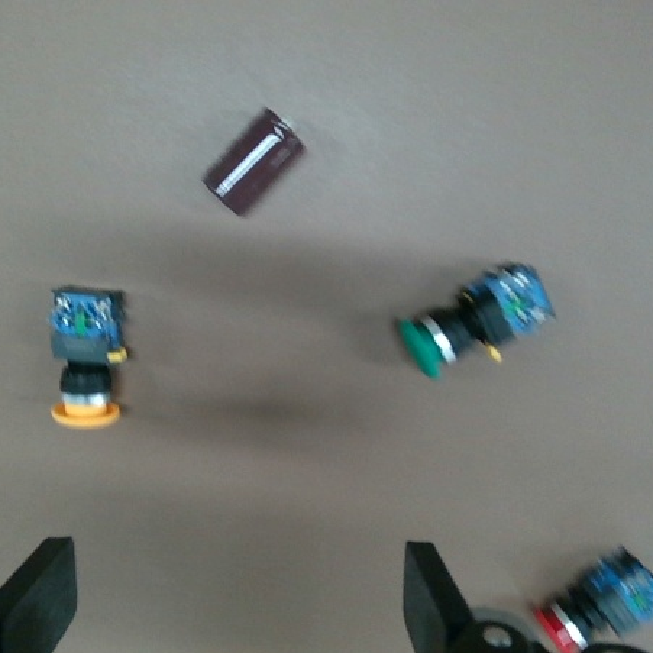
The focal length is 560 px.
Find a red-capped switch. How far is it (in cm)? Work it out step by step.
Position in the image: (603, 607)
Endpoints: (551, 639), (650, 574)
Span in the image = √((650 - 551)² + (639 - 574)²) = 118 px
Real span ≈ 7.8 cm
Distance from the camera = focal length × real span / span in the image = 560 × 7.8 / 118 = 37.0 cm
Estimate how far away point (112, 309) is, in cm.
31.6
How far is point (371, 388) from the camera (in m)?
0.350
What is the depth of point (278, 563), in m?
0.384
